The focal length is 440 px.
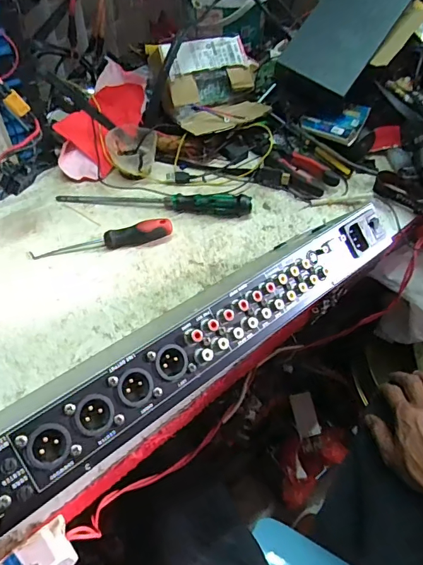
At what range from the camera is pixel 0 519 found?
0.206 metres

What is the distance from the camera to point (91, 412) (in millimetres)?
241

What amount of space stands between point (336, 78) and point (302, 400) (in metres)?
0.563

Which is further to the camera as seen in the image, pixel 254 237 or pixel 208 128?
pixel 208 128

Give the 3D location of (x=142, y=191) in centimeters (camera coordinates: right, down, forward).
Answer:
(-8.9, -11.6, 56.7)

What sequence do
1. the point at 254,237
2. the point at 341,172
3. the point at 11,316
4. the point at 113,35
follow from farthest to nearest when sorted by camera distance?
1. the point at 113,35
2. the point at 341,172
3. the point at 254,237
4. the point at 11,316

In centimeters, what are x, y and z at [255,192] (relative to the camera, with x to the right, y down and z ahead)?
(5.7, -11.8, 57.9)

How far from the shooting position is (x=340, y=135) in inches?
22.61

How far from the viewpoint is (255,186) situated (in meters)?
0.585

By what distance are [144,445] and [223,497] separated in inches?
9.95

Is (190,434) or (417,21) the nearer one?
(417,21)

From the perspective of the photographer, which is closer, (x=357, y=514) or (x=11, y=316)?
(x=11, y=316)

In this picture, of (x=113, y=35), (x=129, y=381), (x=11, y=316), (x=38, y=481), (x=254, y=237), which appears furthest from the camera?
(x=113, y=35)

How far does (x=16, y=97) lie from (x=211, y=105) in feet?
0.874

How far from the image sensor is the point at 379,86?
0.585 m

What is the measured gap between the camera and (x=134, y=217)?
545 millimetres

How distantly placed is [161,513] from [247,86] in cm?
58.0

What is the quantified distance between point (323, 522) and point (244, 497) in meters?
0.372

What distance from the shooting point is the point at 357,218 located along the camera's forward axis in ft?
1.254

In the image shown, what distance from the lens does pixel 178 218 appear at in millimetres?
546

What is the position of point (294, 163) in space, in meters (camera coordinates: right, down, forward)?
(0.112, -0.160, 0.595)

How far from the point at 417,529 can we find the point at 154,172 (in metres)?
0.537

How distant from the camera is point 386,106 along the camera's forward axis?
0.589 m
